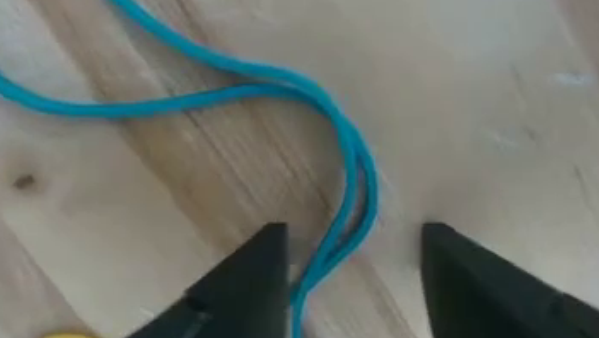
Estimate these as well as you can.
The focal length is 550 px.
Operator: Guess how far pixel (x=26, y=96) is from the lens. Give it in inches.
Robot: The camera is 3.5 inches from pixel (x=26, y=96).
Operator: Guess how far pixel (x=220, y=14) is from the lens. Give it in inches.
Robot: The camera is 3.2 inches from pixel (x=220, y=14).
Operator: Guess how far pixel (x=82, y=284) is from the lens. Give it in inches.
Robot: The camera is 3.9 inches from pixel (x=82, y=284).
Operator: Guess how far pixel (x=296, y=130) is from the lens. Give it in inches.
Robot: The camera is 3.4 inches from pixel (x=296, y=130).
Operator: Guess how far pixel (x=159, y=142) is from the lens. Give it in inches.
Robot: The camera is 3.5 inches from pixel (x=159, y=142).
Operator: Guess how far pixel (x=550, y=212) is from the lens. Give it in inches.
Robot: The camera is 3.5 inches from pixel (x=550, y=212).
